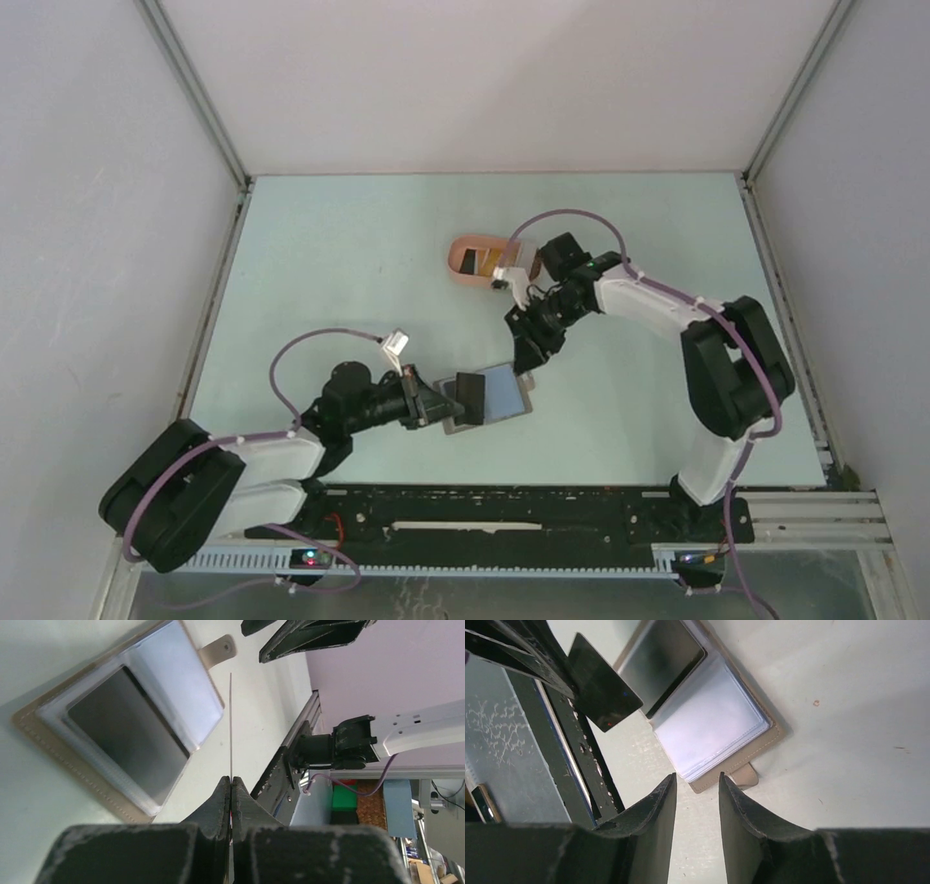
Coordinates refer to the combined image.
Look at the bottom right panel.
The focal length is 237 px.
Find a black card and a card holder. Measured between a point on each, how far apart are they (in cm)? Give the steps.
Black card: pixel (602, 692), depth ~ 16.6 cm
Card holder: pixel (712, 725), depth ~ 19.7 cm
Difference across the image ~ 8.1 cm
Depth difference = 19.7 - 16.6 = 3.1 cm
Distance = sqrt(difference across the image**2 + depth difference**2) = sqrt(8.1**2 + 3.1**2) = 8.7 cm
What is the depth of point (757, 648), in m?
0.17
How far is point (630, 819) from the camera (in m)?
0.08
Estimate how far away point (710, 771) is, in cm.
21.1
